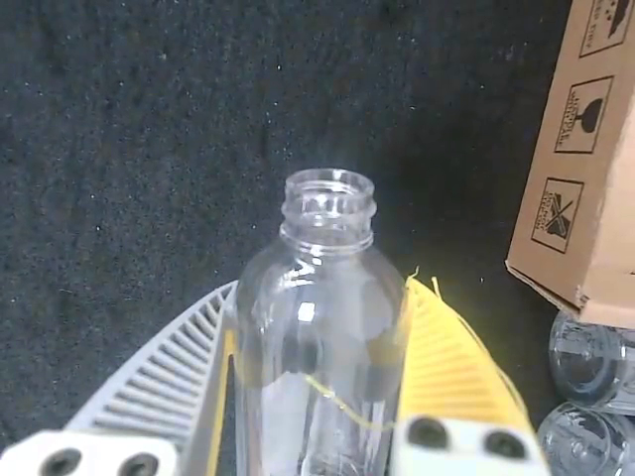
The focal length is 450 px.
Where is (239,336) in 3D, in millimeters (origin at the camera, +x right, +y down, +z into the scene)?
(-16, 26, 110)

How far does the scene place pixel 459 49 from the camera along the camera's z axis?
0.162 metres

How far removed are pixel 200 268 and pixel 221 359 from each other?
0.265 ft

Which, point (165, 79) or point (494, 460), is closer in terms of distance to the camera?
point (494, 460)

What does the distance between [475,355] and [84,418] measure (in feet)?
0.256

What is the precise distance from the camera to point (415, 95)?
0.541ft

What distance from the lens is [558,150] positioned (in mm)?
152

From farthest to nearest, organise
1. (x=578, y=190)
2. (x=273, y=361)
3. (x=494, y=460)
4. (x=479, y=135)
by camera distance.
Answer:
1. (x=479, y=135)
2. (x=578, y=190)
3. (x=273, y=361)
4. (x=494, y=460)

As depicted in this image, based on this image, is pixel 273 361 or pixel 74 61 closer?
pixel 273 361

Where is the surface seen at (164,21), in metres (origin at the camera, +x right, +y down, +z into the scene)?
(-0.049, -0.074, 0.159)

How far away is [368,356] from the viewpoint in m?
0.103

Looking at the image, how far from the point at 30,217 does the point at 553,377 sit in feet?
0.706

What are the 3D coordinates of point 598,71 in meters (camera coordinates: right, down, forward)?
(0.087, -0.047, 0.133)

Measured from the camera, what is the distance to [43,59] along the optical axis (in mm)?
161

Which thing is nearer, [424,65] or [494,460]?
[494,460]

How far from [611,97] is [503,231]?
63 millimetres

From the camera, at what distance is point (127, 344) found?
18.4 centimetres

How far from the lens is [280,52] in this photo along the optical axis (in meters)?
0.161

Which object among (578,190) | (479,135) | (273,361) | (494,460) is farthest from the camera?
(479,135)

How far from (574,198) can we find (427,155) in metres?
0.052

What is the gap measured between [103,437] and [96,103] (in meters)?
0.128

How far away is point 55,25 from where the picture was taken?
0.520ft

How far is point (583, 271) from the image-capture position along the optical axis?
0.424ft
